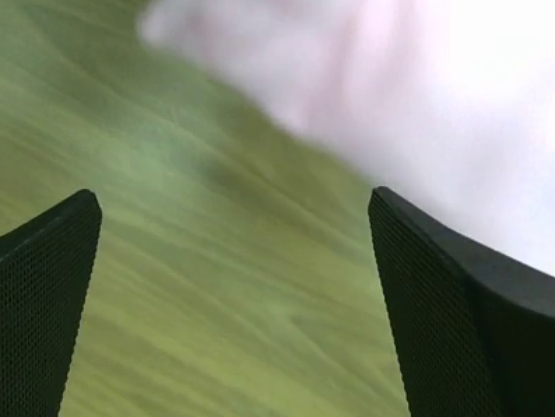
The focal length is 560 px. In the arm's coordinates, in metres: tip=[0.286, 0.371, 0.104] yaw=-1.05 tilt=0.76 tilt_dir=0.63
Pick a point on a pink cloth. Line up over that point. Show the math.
Pink cloth: pixel (483, 39)
Spot straight below the gripper: (260, 153)
Offset right in the image ≈ 0.087 m
Offset up in the image ≈ 0.046 m
Image right, in the arm's axes = (cos(yaw), sin(yaw)) = (cos(-1.05), sin(-1.05)) = (0.498, -0.867)
Image up, in the arm's axes = (-sin(yaw), cos(yaw)) = (0.867, 0.498)
Move = offset right × image right + offset up × image up = 0.087 × (0.498, -0.867) + 0.046 × (0.867, 0.498) = (0.083, -0.053) m
New position = tip + move = (0.286, 0.371) + (0.083, -0.053) = (0.369, 0.318) m
Length of the move = √(0.083² + (-0.053)²) = 0.098 m
Already lined up (within 0.02 m)? 0.098 ≥ 0.02, so no
